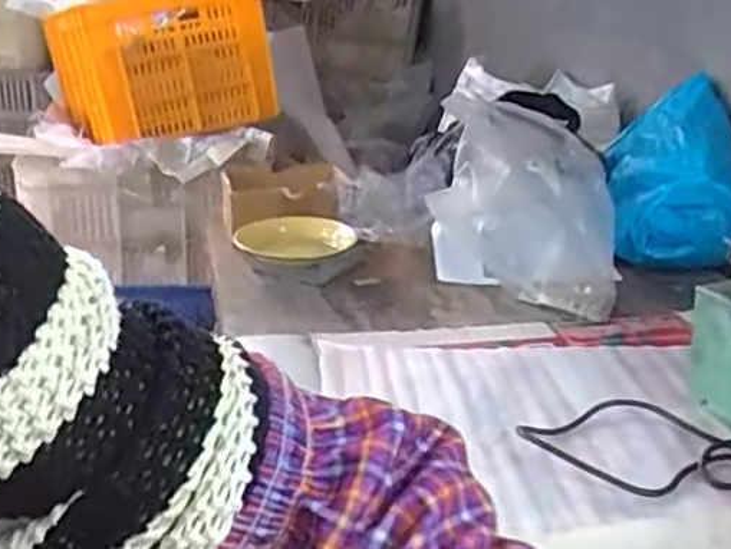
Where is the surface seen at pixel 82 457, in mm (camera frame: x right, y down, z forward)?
(-81, 52, 236)

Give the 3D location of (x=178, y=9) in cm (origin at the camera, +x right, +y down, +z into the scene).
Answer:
(-31.6, -44.9, 140.7)

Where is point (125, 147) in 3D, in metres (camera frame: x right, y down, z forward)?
(-0.410, -0.218, 1.418)

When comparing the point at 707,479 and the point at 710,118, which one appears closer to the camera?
the point at 707,479

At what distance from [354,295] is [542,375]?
0.808 feet

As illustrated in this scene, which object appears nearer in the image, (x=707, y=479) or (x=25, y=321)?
(x=25, y=321)

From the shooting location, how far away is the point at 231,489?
248mm

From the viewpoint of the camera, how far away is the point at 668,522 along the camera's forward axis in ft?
1.729

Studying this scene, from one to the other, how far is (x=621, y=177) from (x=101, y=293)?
904 mm

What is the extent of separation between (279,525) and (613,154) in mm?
982

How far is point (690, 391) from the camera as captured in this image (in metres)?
0.709

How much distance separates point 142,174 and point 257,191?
390mm

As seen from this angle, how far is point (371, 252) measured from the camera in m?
0.983

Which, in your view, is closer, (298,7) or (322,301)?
(322,301)

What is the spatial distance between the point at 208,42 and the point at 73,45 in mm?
315

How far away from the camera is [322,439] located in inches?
11.41

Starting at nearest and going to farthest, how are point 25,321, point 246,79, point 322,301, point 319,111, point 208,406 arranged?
point 25,321
point 208,406
point 322,301
point 246,79
point 319,111

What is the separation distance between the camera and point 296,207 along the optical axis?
1.067 m

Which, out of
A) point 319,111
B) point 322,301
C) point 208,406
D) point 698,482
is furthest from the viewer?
point 319,111

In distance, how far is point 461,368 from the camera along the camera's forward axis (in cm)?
76.1

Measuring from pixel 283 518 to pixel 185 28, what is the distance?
4.181ft

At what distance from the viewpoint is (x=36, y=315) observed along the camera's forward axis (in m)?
0.230

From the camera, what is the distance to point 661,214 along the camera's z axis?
3.115 feet
